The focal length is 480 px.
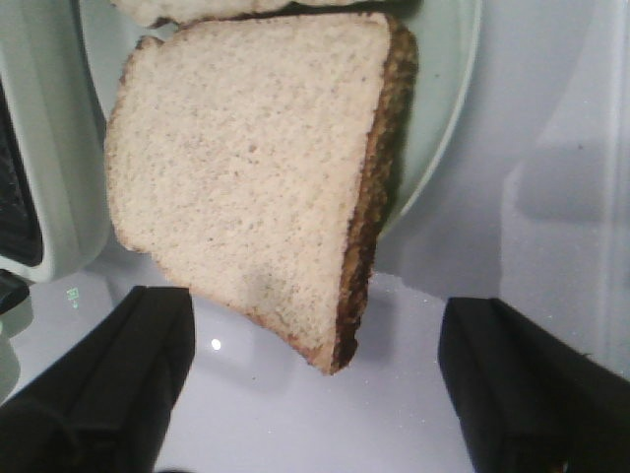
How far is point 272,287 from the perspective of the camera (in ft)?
0.550

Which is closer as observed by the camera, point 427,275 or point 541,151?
point 541,151

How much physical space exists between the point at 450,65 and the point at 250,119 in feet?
0.230

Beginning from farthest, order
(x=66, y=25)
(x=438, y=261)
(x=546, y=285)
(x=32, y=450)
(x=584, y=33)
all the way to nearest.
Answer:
(x=66, y=25)
(x=438, y=261)
(x=546, y=285)
(x=584, y=33)
(x=32, y=450)

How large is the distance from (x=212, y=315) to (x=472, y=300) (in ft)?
0.612

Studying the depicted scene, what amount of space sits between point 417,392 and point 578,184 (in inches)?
3.96

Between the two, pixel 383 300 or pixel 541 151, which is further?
pixel 383 300

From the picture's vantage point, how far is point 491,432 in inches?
3.09

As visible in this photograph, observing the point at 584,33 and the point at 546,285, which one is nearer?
the point at 584,33

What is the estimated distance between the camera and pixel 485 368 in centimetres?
8.5

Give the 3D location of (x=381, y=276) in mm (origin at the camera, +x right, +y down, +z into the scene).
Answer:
(25, 24, 185)

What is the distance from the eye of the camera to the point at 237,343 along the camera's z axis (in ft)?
0.838

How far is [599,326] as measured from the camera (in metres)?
0.141

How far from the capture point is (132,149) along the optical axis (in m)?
0.214

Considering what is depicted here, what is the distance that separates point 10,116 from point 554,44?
214 millimetres

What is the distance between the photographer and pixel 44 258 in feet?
0.767

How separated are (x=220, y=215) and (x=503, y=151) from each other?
103 millimetres

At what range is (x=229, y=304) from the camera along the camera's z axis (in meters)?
0.182

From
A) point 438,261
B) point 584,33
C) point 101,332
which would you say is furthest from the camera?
point 438,261

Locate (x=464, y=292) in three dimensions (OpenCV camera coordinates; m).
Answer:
(0.051, 0.026, 0.165)

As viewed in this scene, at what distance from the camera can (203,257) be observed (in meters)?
0.193

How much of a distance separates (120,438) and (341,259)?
87mm

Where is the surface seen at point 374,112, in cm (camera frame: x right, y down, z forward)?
(1.7, -2.9, 13.7)
